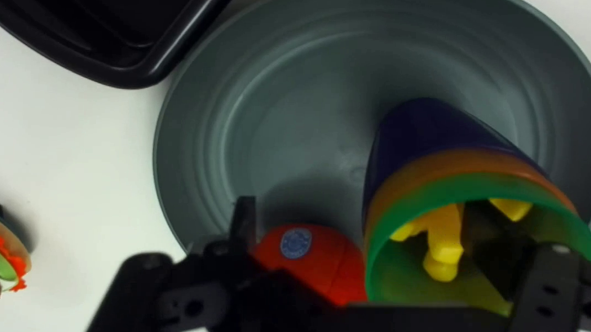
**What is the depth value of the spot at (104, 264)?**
The spot at (104, 264) sits about 35.2 centimeters away.

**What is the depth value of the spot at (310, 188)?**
The spot at (310, 188) sits about 27.0 centimeters away.

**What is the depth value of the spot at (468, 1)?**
The spot at (468, 1) sits about 17.8 centimeters away.

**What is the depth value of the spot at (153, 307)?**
The spot at (153, 307) sits about 9.3 centimeters away.

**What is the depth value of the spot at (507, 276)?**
The spot at (507, 276) sits about 13.4 centimeters away.

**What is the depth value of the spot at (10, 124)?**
The spot at (10, 124) sits about 27.6 centimeters away.

